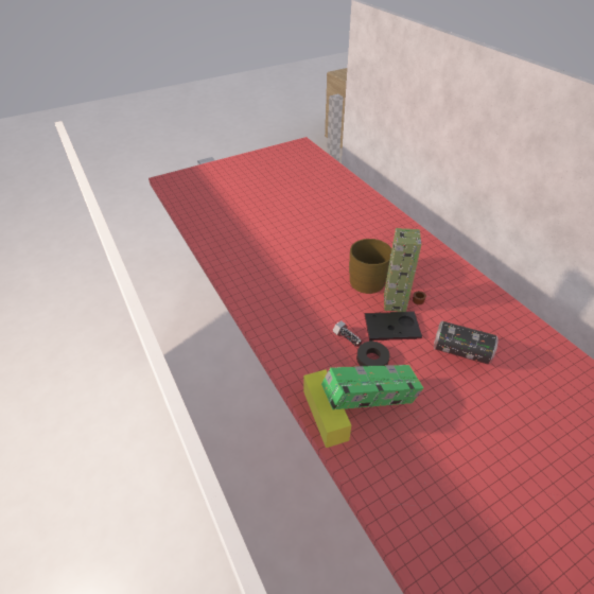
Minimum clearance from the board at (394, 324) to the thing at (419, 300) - 3.3 centimetres
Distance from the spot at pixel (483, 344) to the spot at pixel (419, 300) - 20.3 centimetres
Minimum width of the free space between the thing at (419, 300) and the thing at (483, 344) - 9.8 centimetres
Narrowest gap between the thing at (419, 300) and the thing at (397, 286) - 1.7 centimetres
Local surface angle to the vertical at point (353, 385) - 70 degrees
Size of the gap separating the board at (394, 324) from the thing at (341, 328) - 2.4 centimetres
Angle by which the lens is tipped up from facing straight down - 46 degrees
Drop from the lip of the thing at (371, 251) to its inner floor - 9.9 centimetres
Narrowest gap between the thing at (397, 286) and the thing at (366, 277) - 1.1 centimetres
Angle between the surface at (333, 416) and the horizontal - 0 degrees
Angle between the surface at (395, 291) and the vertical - 0 degrees
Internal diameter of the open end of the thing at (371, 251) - 9.8 centimetres
